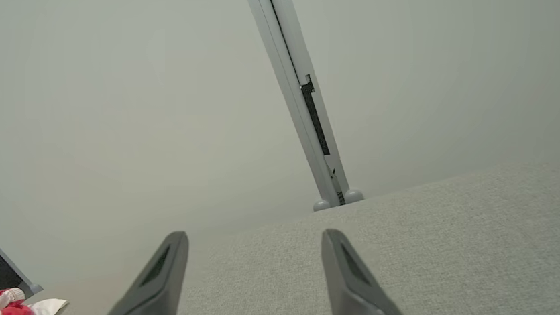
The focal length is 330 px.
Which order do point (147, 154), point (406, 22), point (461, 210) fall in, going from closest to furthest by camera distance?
point (461, 210)
point (406, 22)
point (147, 154)

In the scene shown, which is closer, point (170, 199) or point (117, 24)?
point (117, 24)

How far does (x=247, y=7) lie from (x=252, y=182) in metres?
0.345

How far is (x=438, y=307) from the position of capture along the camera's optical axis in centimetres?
24.3

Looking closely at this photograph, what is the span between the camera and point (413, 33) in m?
0.593

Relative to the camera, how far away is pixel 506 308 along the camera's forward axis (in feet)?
0.739

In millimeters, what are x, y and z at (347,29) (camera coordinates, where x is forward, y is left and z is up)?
(599, -113, 222)

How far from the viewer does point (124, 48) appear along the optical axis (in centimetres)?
62.0

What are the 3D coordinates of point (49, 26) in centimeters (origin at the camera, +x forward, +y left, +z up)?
(60.2, 44.5, 25.5)

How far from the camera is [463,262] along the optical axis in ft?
0.904

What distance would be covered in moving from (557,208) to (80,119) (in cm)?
78.9

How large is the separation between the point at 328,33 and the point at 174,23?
279mm

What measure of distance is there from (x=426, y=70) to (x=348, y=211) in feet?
1.133

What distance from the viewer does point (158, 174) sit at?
72.9 centimetres

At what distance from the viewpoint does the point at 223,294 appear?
33.4 cm

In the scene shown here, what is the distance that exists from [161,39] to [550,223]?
621 mm

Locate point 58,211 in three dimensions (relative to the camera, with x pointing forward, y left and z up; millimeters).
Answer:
(788, 580, -139)

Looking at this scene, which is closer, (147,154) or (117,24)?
(117,24)

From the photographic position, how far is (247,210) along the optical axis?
2.465 feet

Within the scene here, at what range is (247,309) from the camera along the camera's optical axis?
302 millimetres

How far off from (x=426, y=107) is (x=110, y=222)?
2.516 feet

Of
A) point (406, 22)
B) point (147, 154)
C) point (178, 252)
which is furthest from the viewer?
point (147, 154)
